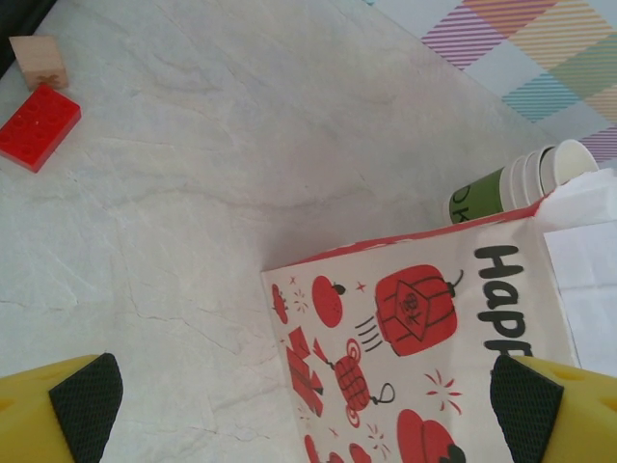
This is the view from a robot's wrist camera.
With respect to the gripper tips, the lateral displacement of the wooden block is 0.21 m to the left.
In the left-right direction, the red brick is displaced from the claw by 0.21 m to the left.
